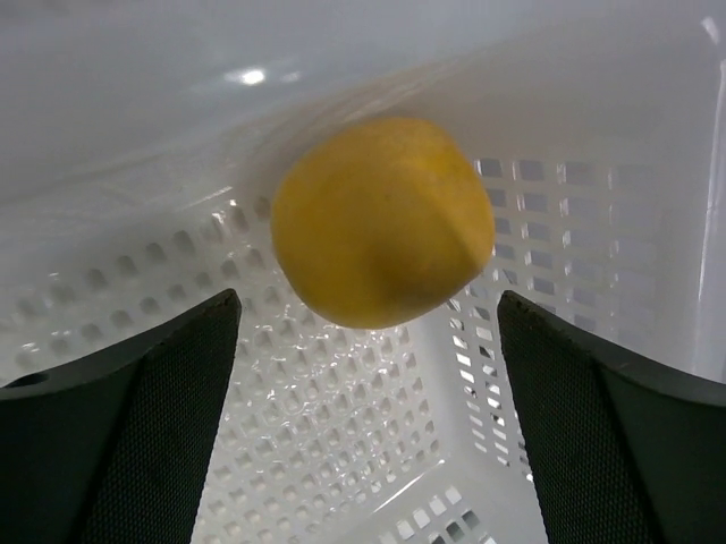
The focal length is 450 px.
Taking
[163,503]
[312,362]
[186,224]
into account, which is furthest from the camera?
[312,362]

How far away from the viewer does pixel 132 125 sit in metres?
0.130

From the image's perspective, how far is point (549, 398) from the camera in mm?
101

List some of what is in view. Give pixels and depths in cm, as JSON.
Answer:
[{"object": "white perforated basket", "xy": [340, 453], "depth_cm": 23.6}]

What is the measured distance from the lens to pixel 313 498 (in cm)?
23.9

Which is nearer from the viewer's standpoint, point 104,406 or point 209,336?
point 104,406

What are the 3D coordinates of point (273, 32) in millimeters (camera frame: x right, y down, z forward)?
(-28, -72, 131)

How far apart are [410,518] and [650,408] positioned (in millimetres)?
252

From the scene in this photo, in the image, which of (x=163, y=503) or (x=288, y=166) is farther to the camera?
(x=288, y=166)

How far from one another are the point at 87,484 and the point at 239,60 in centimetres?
11.6

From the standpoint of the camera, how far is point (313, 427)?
219 millimetres

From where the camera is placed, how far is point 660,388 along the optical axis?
6.5 cm

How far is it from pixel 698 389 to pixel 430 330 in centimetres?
15.9

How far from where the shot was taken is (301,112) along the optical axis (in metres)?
0.152

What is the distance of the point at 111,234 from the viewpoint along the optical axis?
0.144 metres

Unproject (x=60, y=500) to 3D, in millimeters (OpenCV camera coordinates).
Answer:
(-45, 33, 64)

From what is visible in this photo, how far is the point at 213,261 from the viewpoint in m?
0.163

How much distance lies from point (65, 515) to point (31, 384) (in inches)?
0.82
